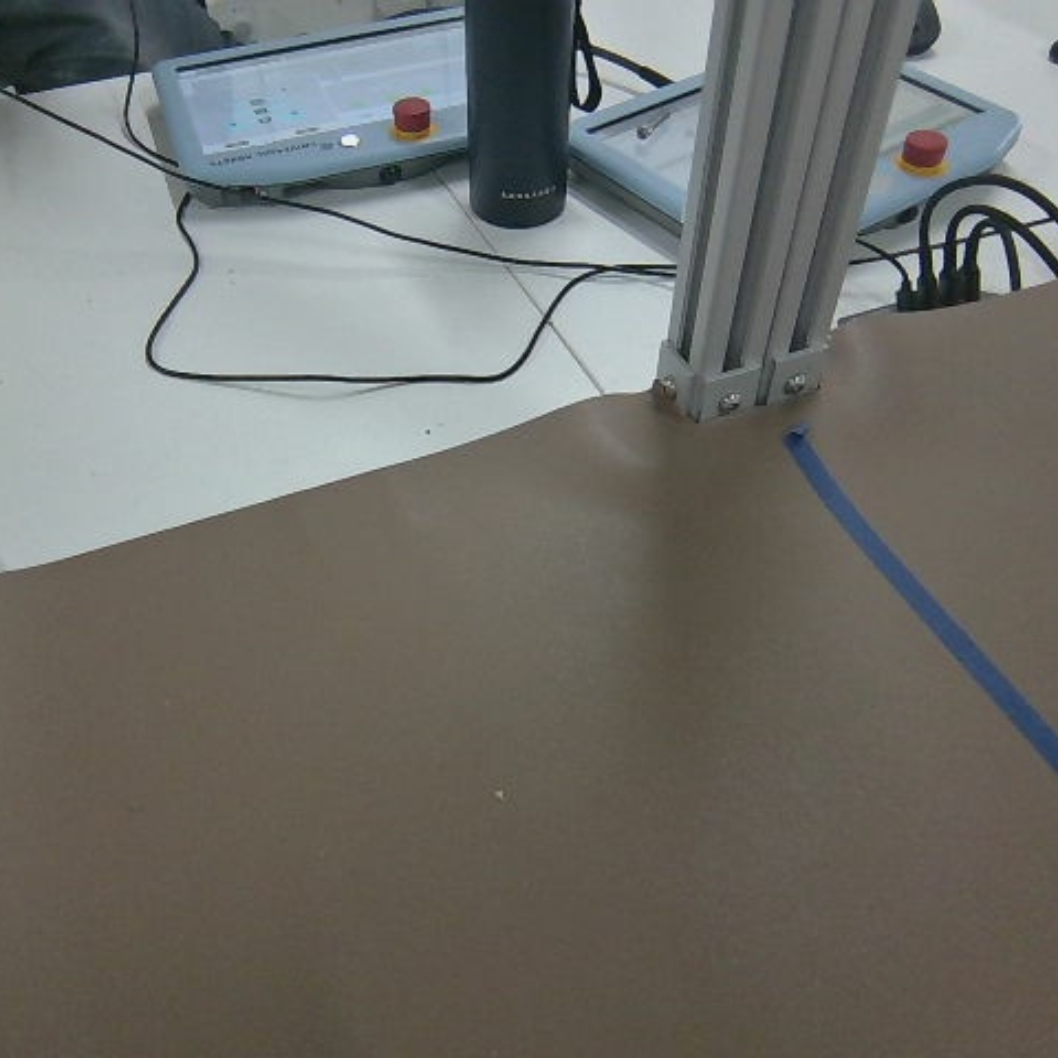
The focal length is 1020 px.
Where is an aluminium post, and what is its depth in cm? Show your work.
Pixel: (759, 199)
Edges: (688, 192), (858, 219)
Apparent size = √((858 - 688)² + (219 - 192)²) = 172 px
Actual size ≈ 6.6 cm
Depth = focal length × actual size / apparent size = 1020 × 6.6 / 172 = 39.1 cm
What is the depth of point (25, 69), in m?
0.99
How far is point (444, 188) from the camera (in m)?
0.78
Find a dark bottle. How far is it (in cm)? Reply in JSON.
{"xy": [521, 113], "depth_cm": 67.9}
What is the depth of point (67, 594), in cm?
38.2
